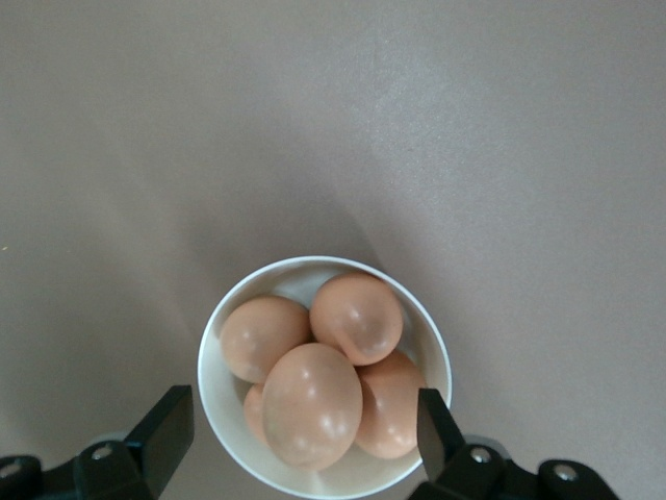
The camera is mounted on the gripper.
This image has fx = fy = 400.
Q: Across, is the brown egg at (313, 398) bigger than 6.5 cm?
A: no
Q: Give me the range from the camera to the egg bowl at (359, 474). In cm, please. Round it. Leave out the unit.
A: 20
